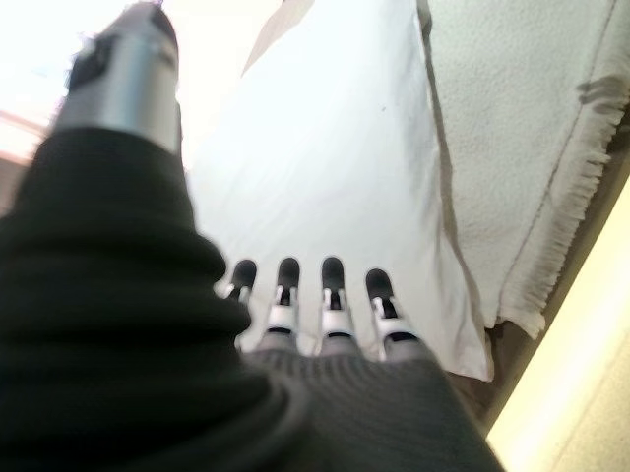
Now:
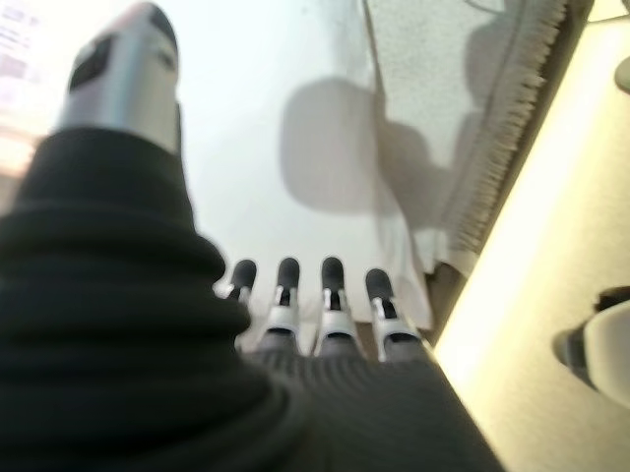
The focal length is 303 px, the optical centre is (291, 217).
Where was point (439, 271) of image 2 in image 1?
[503, 329]
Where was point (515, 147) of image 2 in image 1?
[582, 217]
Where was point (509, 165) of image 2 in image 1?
[577, 233]
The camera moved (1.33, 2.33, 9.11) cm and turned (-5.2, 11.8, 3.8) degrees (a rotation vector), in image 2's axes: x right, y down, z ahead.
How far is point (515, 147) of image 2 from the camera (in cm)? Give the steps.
In image 1: (582, 217)
Lens distortion: too large to triangulate
Estimated depth: about 41.6 cm
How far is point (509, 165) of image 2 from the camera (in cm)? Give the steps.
In image 1: (577, 233)
Lens distortion: too large to triangulate
Estimated depth: about 41.9 cm
